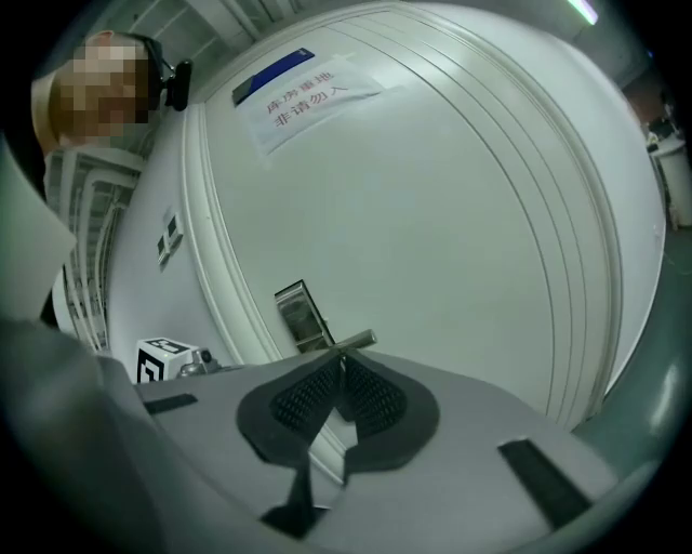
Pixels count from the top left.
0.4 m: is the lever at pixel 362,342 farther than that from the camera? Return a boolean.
false
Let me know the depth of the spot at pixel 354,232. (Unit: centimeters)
about 27 cm
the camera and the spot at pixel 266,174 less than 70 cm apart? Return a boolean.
true
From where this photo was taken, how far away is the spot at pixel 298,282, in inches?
about 12 in
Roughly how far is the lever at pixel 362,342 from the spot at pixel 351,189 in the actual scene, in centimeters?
about 25 cm
